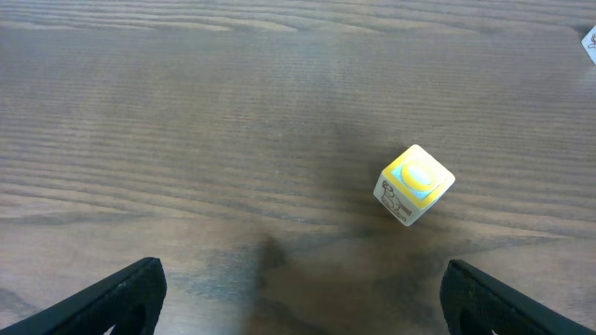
Query: the yellow block at 413,184 how wide
Answer in m.
Result: 0.040
